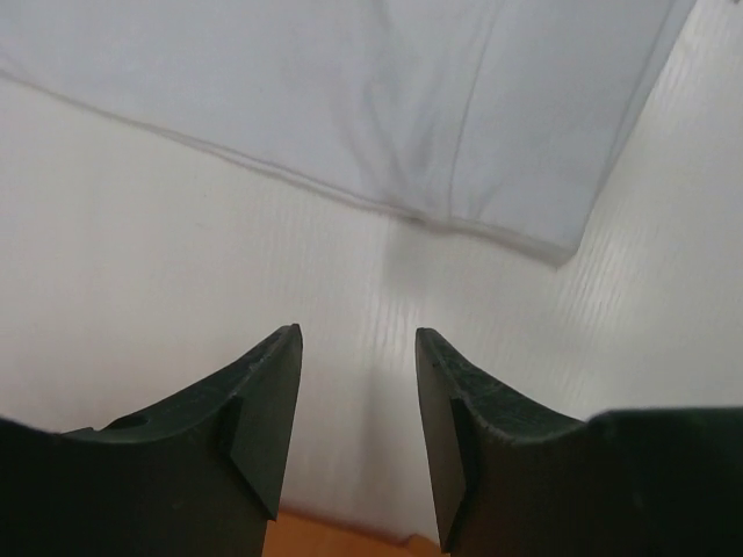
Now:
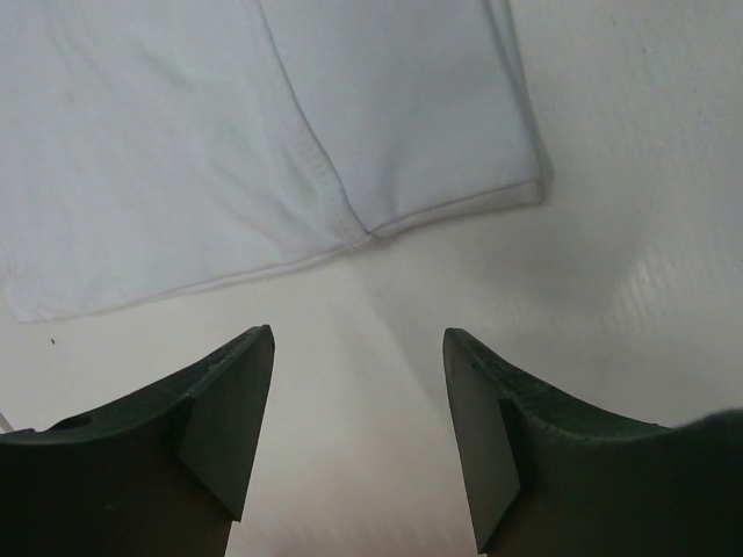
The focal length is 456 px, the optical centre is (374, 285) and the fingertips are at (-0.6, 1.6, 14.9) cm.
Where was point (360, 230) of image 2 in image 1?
[446, 212]
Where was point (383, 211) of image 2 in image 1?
[471, 211]
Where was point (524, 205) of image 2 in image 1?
[547, 262]
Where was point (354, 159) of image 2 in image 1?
[478, 166]
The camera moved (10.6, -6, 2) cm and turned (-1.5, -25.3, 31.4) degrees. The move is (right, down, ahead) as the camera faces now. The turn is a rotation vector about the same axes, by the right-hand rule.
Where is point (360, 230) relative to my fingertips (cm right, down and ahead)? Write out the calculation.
In image 1: (446, 212)
Lens distortion: small
With the camera's turn undone = (446, 212) rotated by (1.5, 25.3, -31.4) degrees = (607, 95)
Parallax in x = 607 - 360 = 247 px
Pixels from centre = 607 - 374 = 233 px
Depth = (focal length * move right - pixels from centre * move ahead) / parallax = (456 * 10.6 - 233 * 2) / 247 = (4833.6 - 466) / 247 = 4367.6 / 247 = 17.7 cm
Right of the camera = (x - centre x) * depth / focal length = (360 - 374) * 17.7 / 456 = -0.5 cm
Down from the camera = (y - centre y) * depth / focal length = (230 - 285) * 17.7 / 456 = -2.1 cm
From the fingertips = (right, down, depth) - fingertips = (-0.5, -2.1, 17.7) - (-0.6, 1.6, 14.9) = (0.1, -3.7, 2.8) cm
Would closing now pinch that exact spot? no
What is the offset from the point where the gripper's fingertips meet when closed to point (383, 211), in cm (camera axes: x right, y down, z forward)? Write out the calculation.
In image 1: (471, 211)
Lens distortion: small
With the camera's turn undone = (471, 211) rotated by (1.5, 25.3, -31.4) degrees = (636, 74)
Parallax in x = 636 - 383 = 253 px
Pixels from centre = 636 - 374 = 262 px
Depth = (focal length * move right - pixels from centre * move ahead) / parallax = (456 * 10.6 - 262 * 2) / 253 = (4833.6 - 524) / 253 = 4309.6 / 253 = 17.0 cm
Right of the camera = (x - centre x) * depth / focal length = (383 - 374) * 17.0 / 456 = 0.3 cm
Down from the camera = (y - centre y) * depth / focal length = (211 - 285) * 17.0 / 456 = -2.8 cm
From the fingertips = (right, down, depth) - fingertips = (0.3, -2.8, 17.0) - (-0.6, 1.6, 14.9) = (0.9, -4.4, 2.1) cm
Would closing now pinch that exact spot? no
